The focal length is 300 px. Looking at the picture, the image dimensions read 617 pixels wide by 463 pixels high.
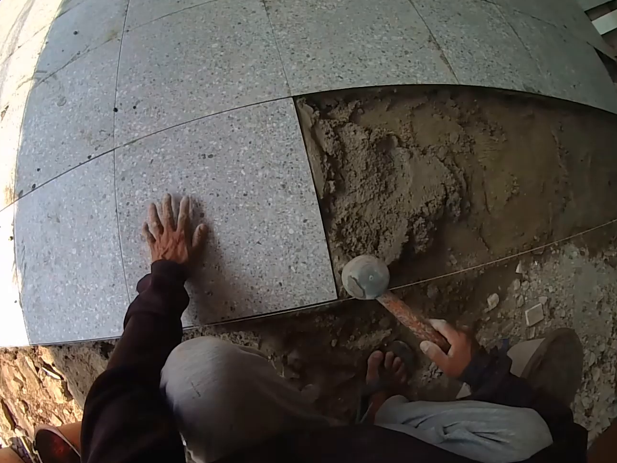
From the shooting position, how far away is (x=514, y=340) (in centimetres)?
58.8

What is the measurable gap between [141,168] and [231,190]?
20.7cm

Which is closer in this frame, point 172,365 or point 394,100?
point 172,365

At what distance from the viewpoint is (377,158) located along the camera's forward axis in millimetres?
565

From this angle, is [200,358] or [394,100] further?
[394,100]

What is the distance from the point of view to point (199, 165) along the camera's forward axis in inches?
20.66

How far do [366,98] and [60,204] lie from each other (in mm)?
740

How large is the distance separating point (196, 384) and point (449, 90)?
2.500 feet

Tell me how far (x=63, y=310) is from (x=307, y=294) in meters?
0.56

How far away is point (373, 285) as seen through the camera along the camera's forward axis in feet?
1.21

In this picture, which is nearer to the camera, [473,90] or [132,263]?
[132,263]

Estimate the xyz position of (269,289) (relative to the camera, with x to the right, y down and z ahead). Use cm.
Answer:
(-6.8, 10.1, 50.4)

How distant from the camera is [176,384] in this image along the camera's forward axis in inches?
10.54

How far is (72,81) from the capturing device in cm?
54.9

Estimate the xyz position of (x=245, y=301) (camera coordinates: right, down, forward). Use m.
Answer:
(-0.110, 0.123, 0.500)

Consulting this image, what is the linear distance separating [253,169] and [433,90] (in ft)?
1.51

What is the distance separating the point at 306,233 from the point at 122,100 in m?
0.53

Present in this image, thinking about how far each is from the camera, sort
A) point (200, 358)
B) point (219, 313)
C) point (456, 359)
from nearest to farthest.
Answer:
point (200, 358) < point (456, 359) < point (219, 313)

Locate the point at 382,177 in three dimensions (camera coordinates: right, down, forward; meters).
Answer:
(0.147, -0.108, 0.564)

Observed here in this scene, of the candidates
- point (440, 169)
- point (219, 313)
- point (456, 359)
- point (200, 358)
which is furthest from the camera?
point (440, 169)

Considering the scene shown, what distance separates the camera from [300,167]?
1.738ft

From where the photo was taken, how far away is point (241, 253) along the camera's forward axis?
1.664ft

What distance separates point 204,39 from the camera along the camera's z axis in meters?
0.57
